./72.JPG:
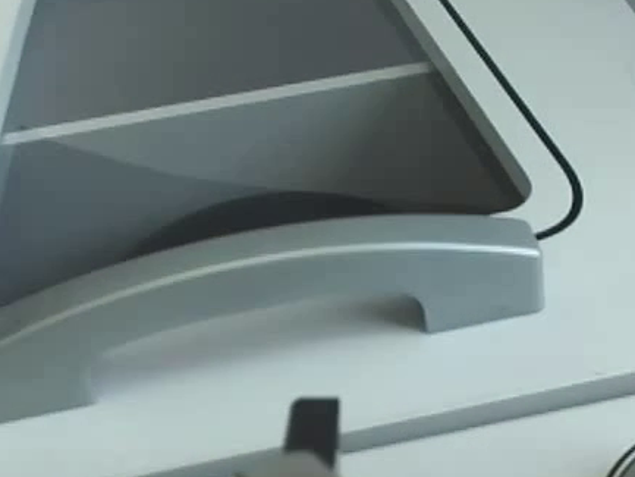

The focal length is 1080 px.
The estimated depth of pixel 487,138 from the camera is 28.7 centimetres.
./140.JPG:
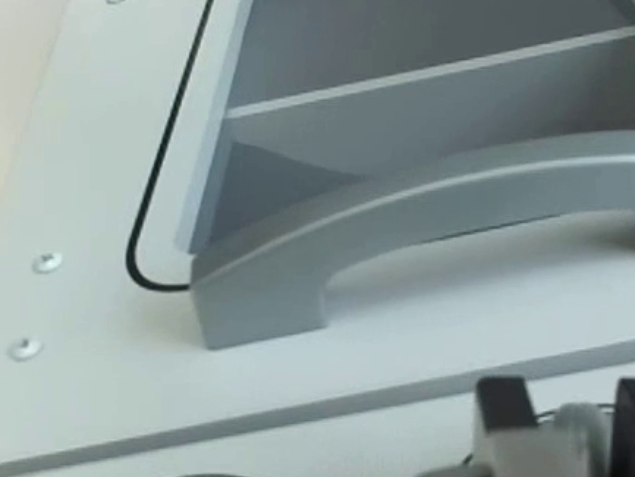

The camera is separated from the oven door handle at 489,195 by 20.9 centimetres.
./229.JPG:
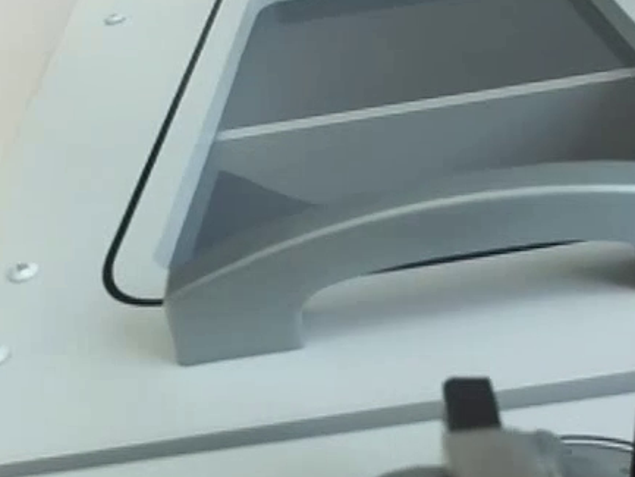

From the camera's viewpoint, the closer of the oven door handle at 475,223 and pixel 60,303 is the oven door handle at 475,223.
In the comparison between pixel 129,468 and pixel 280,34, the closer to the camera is pixel 129,468.
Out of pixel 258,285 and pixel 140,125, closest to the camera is pixel 258,285.
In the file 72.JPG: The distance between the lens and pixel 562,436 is 20.7 centimetres.
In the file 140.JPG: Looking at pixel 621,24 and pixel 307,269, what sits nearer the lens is pixel 307,269.
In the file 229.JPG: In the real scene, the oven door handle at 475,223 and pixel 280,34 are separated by 21.6 centimetres, point to point.
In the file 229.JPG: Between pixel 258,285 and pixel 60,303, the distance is 5.9 centimetres.
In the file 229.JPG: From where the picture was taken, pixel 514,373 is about 20.0 centimetres away.
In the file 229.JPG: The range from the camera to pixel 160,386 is 21.6 centimetres.
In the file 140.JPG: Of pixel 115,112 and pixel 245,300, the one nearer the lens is pixel 245,300.
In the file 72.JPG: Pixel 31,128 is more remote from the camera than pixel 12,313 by 12.3 centimetres.
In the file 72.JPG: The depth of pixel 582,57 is 30.0 centimetres.
